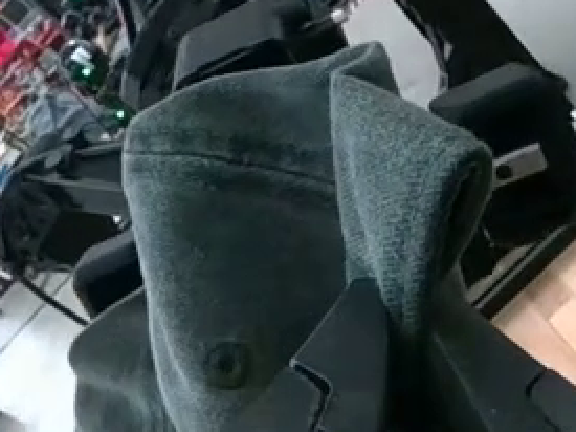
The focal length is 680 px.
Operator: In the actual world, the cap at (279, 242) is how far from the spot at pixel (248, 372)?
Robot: 2.5 centimeters
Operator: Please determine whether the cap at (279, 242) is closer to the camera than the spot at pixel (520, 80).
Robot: Yes
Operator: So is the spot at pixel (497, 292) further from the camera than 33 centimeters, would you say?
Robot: Yes
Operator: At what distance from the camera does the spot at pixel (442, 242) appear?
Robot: 9.6 centimeters
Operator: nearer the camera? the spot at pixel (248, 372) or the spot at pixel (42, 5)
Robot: The spot at pixel (248, 372)
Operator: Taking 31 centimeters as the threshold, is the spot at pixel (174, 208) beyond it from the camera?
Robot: No
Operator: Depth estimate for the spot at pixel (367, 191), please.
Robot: 10.8 centimeters
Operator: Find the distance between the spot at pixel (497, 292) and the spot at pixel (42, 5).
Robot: 322.6 centimeters
